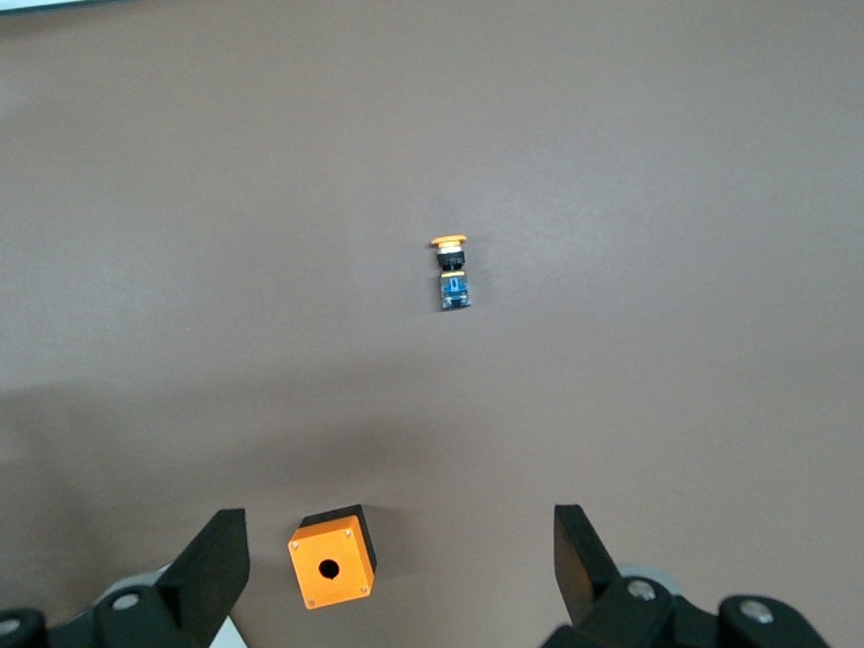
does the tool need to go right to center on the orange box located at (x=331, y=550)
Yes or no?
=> No.
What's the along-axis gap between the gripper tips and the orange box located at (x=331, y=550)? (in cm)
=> Approx. 36.3 cm.
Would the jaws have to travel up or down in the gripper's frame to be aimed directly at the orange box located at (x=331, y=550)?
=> Down.
